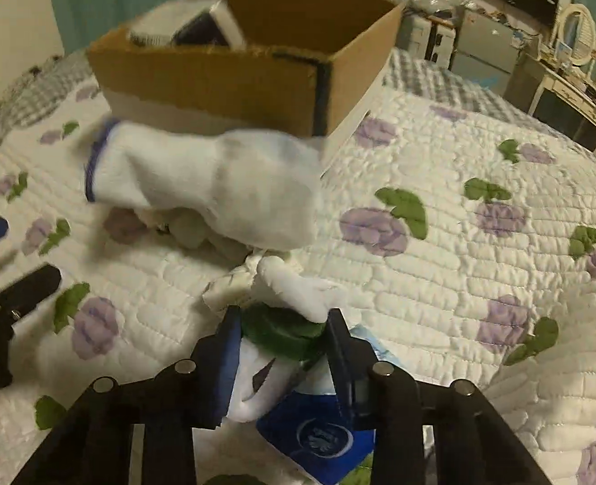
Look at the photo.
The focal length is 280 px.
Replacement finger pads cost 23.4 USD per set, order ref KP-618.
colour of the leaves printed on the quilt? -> green
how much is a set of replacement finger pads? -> 23.4 USD
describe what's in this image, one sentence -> A black gripper is over a small pile of soft items on a floral quilt, with a white sock and an open cardboard box just beyond.
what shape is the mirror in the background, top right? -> oval
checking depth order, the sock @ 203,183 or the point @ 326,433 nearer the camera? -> The point @ 326,433, by the look of it.
